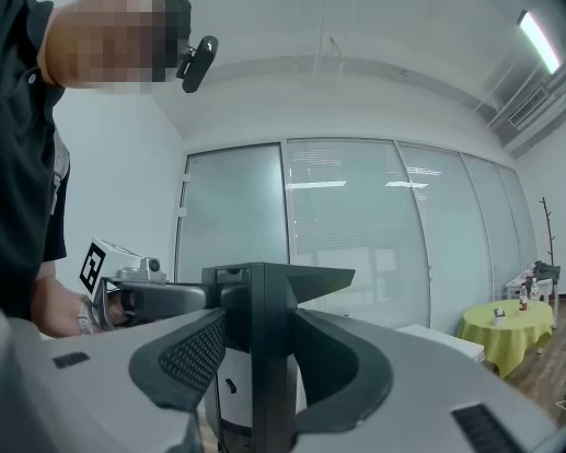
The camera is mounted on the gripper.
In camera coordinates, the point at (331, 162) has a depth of 1.345 meters.
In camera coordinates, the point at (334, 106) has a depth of 1.503 meters.
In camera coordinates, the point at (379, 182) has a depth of 1.309 meters.
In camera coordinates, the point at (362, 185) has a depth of 1.300 meters.
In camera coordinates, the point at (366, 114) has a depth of 1.488 meters.
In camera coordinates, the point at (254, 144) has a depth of 1.382 meters.
